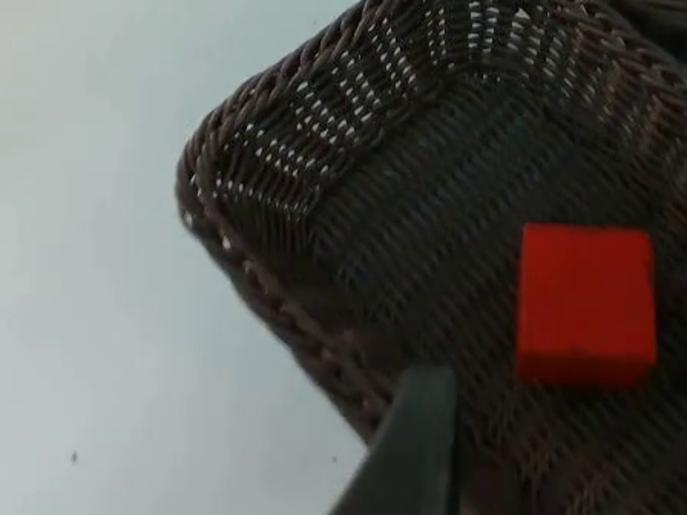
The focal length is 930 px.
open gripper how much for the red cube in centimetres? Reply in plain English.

Looks like 4.9 cm.

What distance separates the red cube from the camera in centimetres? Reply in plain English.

Roughly 33.8 cm.

